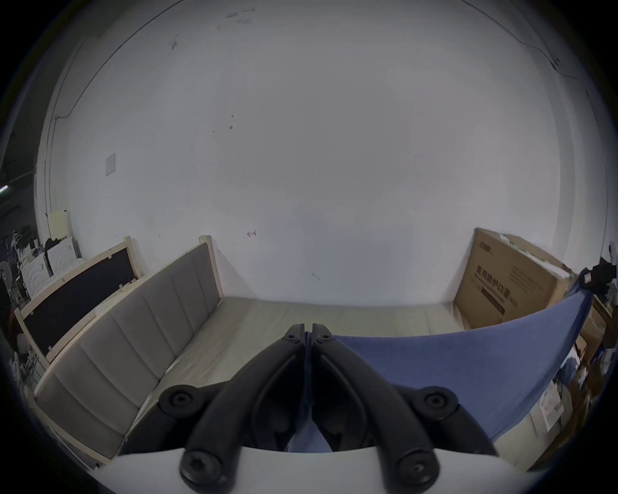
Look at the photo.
Input: Which of the two, the spot at column 342, row 175 or the spot at column 225, row 306, is further from the camera?
[A] the spot at column 225, row 306
[B] the spot at column 342, row 175
Output: A
Input: The beige-covered bed at column 334, row 321 to the spot at column 374, row 243, how far?
[A] 64cm
[B] 29cm
[C] 43cm
Output: C
Input: Seen from the camera, which is farther off, the beige-covered bed at column 334, row 321 or the spot at column 207, row 346?
[A] the spot at column 207, row 346
[B] the beige-covered bed at column 334, row 321
Output: B
Input: Is the spot at column 373, row 132 nearer the camera than the spot at column 374, row 243 is?
[A] No
[B] Yes
Output: B
Input: Is the separation between the spot at column 373, row 280 and the camera under 200cm?
[A] No
[B] Yes
Output: B
